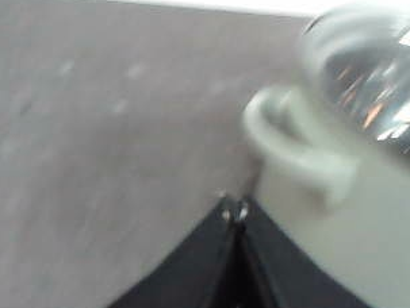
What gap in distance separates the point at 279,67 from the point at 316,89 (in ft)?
1.175

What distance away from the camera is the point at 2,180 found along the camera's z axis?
1.439 ft

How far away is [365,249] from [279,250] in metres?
0.201

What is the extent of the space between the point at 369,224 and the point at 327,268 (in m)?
0.041

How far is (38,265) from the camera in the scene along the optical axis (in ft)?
1.240

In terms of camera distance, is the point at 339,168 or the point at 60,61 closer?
the point at 339,168

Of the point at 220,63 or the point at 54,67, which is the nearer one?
the point at 54,67

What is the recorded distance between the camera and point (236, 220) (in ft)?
0.386

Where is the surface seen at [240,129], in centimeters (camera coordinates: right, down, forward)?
(3.1, -2.2, 54.1)

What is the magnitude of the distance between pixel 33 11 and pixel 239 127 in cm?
30.6

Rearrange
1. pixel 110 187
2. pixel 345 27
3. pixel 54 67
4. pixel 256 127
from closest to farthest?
pixel 256 127 → pixel 345 27 → pixel 110 187 → pixel 54 67

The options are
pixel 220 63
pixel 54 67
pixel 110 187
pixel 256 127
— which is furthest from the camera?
pixel 220 63

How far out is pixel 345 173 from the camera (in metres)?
0.287

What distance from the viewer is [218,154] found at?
503 millimetres

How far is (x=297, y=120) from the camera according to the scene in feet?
1.051

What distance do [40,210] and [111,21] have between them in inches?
13.61

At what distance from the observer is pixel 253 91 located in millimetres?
608

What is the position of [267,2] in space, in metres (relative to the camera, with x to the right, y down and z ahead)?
(0.084, -0.206, 0.813)

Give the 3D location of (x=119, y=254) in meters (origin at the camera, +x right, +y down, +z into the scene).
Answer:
(-0.053, 0.062, 0.395)

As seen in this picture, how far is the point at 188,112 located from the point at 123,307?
47.0cm

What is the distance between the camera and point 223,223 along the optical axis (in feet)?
0.378

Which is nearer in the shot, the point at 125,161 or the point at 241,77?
the point at 125,161

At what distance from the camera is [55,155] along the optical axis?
0.471 m
